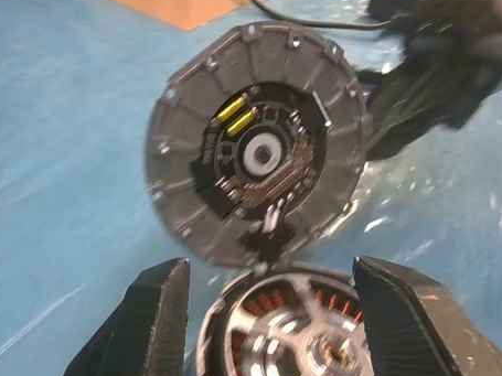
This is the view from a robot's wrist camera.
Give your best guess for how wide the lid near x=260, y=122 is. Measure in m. 0.082
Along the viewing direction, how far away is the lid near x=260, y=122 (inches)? 5.5
